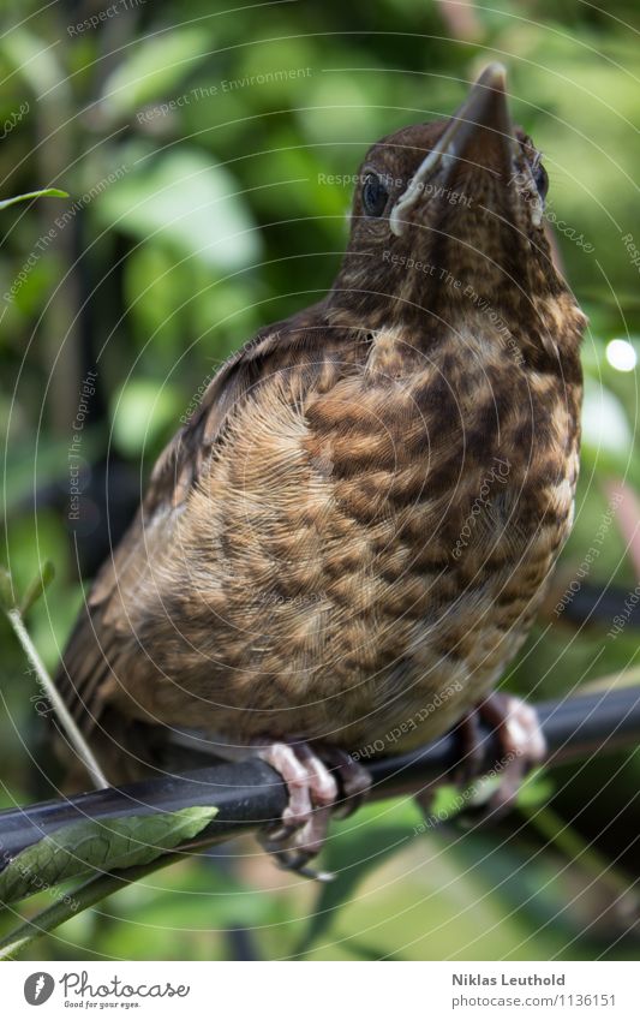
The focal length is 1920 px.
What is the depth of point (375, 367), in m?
0.347
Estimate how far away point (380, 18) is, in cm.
45.1
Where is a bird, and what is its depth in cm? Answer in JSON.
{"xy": [357, 496], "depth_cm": 34.3}
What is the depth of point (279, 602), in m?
0.351
